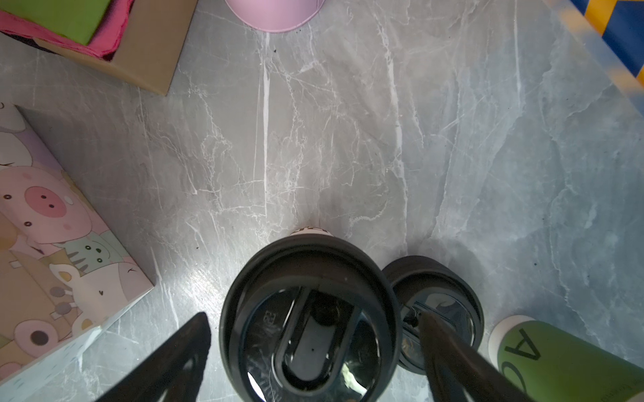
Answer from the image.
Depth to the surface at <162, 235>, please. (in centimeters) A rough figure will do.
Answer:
22
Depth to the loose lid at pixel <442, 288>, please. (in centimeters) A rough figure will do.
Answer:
18
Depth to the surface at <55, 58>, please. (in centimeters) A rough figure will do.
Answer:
21
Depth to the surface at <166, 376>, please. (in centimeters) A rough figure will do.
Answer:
7
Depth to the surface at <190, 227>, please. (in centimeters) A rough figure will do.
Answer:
22
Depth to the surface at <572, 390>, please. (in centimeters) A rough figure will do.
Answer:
15
